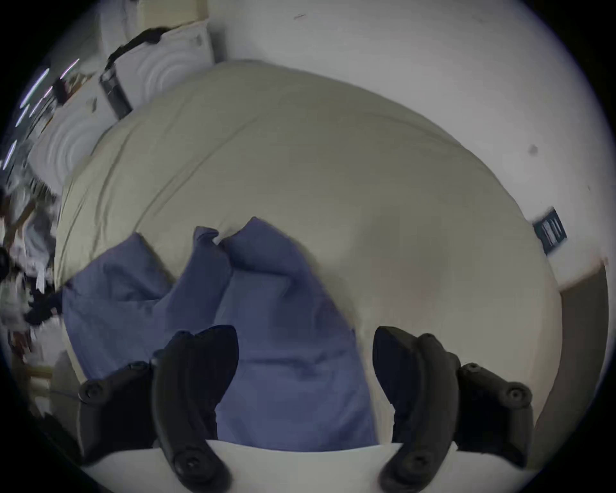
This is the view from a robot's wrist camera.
If you stretched a string from point (376, 290) straight to point (158, 191), how long would it be?
34.1cm
If you stretched a string from point (335, 103) straight to point (397, 293), how long would it be?
42.7cm
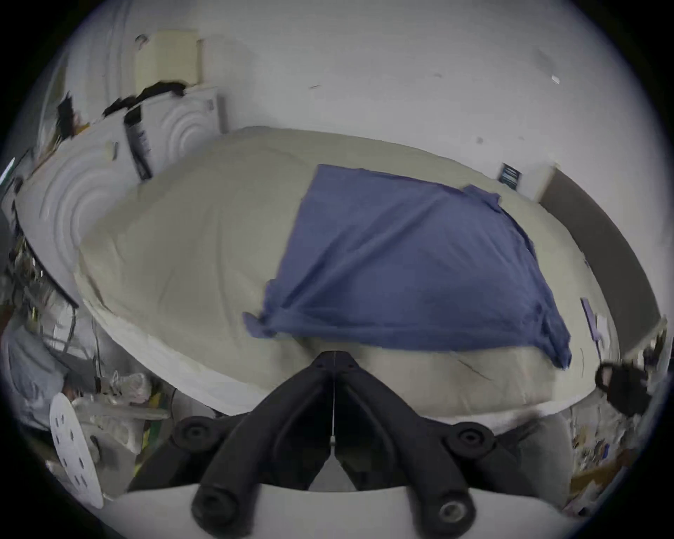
If you stretched a string from point (225, 189) straight to point (325, 257), how long would it be?
32.9cm
If you stretched a string from point (480, 335) straight to point (282, 133), how long would it be?
108.2cm
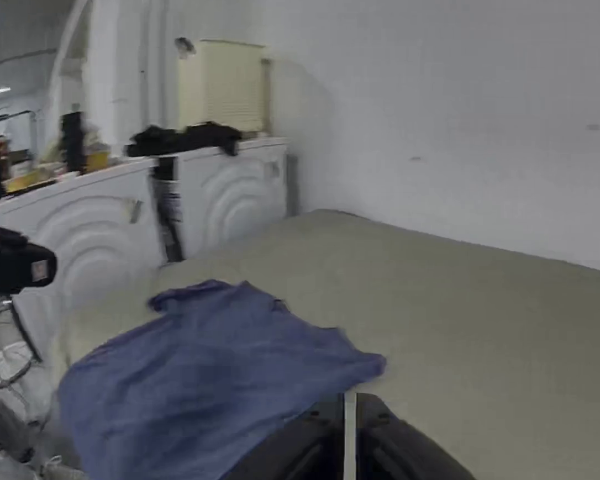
If you stretched a string from point (404, 138) straight to point (216, 288), how long would it be?
88.0cm
If you stretched a string from point (254, 56) straight to point (353, 90), how long would it be?
58.2cm
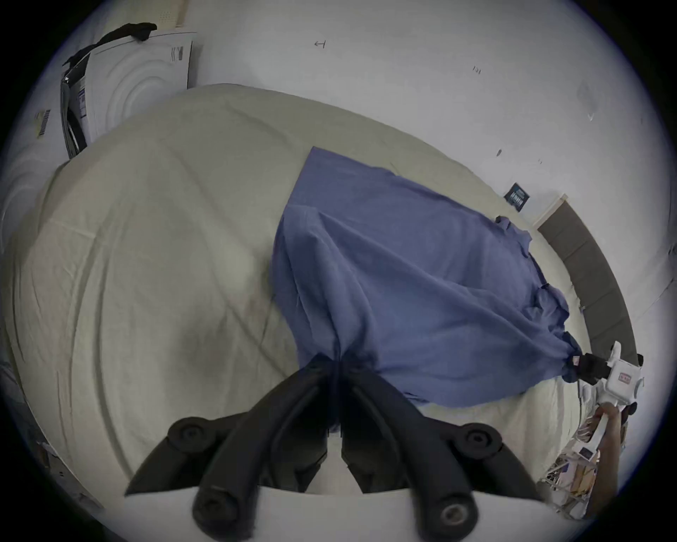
If you stretched a string from point (387, 421) straight to point (279, 390), how long would it be?
4.3cm
If you stretched a string from point (229, 332) straight to point (226, 237), how long would it be?
8.3cm
